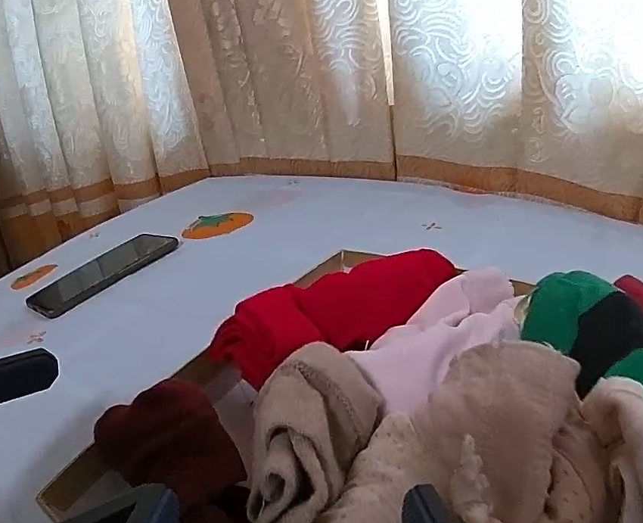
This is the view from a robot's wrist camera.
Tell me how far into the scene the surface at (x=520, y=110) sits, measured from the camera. about 0.507 m
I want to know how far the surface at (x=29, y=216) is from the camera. about 1.108 m
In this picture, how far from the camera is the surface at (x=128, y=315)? about 0.355 m
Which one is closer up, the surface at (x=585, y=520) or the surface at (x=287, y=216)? the surface at (x=585, y=520)
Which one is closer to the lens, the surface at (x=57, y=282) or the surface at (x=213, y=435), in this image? the surface at (x=213, y=435)
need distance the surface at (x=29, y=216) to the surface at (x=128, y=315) about 1.007 m
